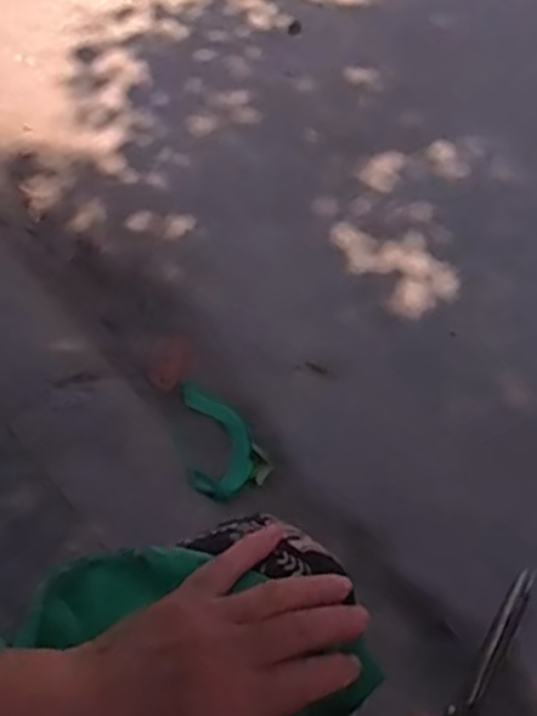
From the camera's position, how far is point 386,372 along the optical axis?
1178mm

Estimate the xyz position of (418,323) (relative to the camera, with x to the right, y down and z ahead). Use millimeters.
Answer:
(237, -54, 1207)

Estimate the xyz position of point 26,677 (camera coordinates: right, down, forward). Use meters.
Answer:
(-0.111, 0.146, 0.370)

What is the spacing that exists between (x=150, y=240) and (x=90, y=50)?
1.554 ft

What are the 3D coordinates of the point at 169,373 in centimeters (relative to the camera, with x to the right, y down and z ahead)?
(-14.5, 2.2, 114.1)

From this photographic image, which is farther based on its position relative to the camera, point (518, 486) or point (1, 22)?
point (1, 22)

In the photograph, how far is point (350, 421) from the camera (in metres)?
1.153

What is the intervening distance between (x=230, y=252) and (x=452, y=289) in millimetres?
365

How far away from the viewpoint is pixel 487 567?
1.065m

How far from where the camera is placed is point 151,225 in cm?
127.0

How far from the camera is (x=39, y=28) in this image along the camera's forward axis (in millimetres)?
1476

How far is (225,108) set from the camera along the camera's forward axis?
1388 mm

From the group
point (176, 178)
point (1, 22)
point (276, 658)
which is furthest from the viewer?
point (1, 22)

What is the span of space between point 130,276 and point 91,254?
7.8cm

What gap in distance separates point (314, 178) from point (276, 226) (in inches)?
4.87

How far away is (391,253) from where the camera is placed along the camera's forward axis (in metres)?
1.258

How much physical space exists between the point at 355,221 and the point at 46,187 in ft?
1.723

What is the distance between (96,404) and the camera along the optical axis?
1055mm

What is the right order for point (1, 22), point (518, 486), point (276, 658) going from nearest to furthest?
point (276, 658) < point (518, 486) < point (1, 22)

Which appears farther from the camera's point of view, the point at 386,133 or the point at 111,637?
the point at 386,133

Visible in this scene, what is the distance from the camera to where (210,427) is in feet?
3.570

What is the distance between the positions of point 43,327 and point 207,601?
809 millimetres

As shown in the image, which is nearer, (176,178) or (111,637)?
(111,637)
